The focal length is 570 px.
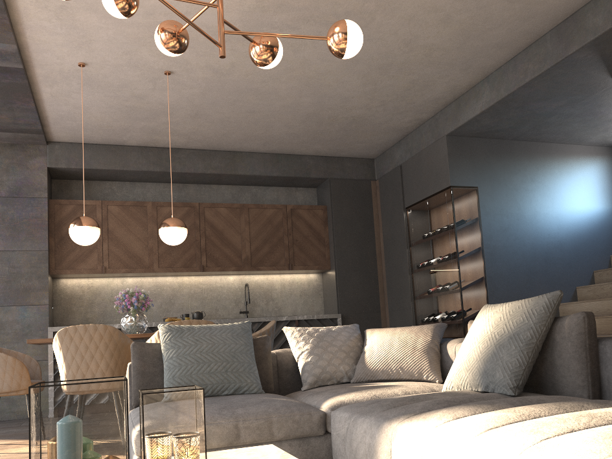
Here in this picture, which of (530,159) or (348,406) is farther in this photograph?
(530,159)

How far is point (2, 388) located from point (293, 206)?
429cm

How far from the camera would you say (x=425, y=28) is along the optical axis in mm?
4709

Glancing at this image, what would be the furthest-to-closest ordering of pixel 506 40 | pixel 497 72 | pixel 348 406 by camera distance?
pixel 497 72 > pixel 506 40 > pixel 348 406

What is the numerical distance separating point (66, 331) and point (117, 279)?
334cm

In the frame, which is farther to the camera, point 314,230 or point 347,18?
point 314,230

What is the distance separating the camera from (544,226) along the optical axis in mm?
6476

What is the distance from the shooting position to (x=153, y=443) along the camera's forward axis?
1.33 metres

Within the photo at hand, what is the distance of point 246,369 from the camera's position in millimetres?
2993

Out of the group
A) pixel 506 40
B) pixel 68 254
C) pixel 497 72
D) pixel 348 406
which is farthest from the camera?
pixel 68 254

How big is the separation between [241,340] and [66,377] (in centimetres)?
141

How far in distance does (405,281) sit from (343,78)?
270 centimetres

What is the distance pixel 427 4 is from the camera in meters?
4.38

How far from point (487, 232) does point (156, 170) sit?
12.8 ft

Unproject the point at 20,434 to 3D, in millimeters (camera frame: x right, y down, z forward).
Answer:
(-2413, 1732, 4726)

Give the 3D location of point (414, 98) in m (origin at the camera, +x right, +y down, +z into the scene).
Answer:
(1.13, -1.34, 6.04)

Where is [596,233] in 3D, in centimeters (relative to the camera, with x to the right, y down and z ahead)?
(342, 5, 671)

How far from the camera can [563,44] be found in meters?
4.70

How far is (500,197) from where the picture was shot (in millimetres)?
6356

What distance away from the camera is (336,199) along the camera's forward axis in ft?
24.9

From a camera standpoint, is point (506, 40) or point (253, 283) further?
point (253, 283)

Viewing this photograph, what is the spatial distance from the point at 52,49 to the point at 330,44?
275cm

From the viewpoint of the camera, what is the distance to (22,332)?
20.0 feet
